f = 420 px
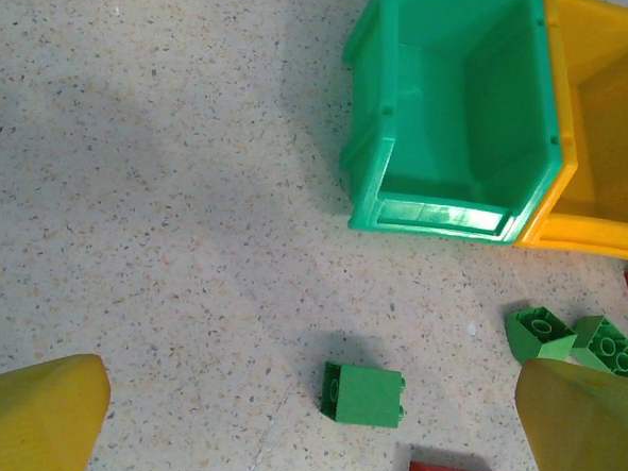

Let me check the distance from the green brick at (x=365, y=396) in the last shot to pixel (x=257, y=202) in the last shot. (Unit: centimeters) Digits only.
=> 14.0
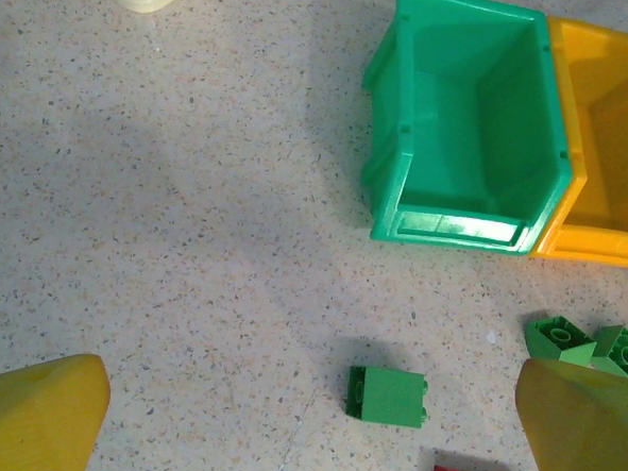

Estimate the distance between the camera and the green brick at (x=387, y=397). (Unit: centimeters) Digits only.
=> 25.1
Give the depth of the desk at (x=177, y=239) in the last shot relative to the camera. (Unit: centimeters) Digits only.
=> 28.3
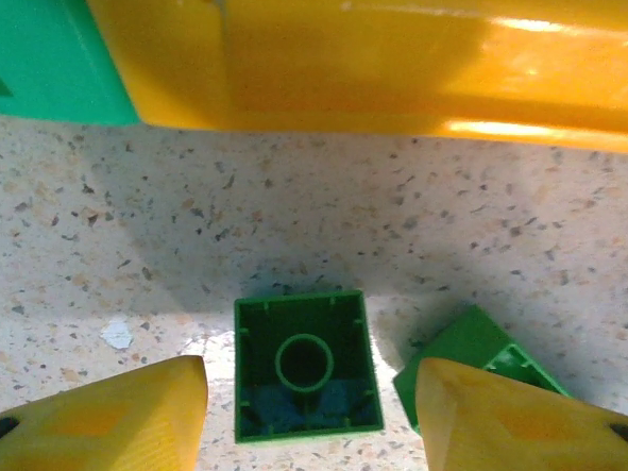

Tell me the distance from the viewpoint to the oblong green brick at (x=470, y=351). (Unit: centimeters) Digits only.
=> 10.1
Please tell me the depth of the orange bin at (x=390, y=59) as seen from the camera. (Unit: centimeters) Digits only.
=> 5.8
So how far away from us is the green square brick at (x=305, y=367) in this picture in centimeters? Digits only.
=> 9.9
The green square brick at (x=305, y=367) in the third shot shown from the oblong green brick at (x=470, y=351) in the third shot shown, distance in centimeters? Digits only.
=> 4.0
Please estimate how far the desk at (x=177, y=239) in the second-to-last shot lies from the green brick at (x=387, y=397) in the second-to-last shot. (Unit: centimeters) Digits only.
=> 17.0
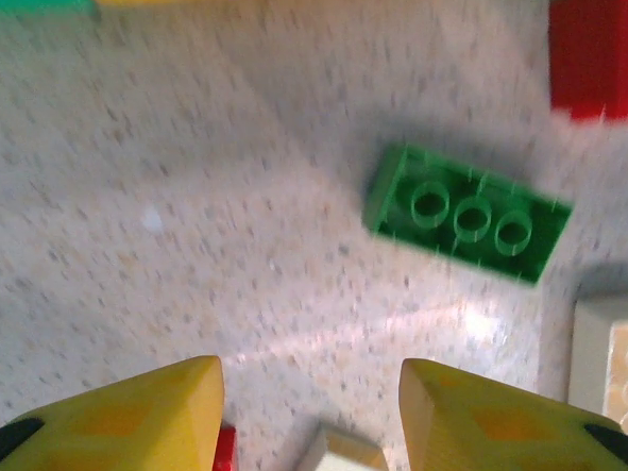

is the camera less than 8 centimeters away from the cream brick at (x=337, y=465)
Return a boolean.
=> false
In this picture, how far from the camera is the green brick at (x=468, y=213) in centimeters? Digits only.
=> 14.3
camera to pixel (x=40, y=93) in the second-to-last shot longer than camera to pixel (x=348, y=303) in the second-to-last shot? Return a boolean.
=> false
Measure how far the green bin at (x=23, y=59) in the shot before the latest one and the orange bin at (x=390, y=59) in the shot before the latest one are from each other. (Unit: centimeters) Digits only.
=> 5.1
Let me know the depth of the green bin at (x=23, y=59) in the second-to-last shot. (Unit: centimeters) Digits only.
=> 5.5
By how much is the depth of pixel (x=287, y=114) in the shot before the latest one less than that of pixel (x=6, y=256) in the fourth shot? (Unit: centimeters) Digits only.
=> 8.5
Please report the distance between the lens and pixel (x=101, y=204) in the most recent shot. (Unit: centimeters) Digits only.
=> 14.9
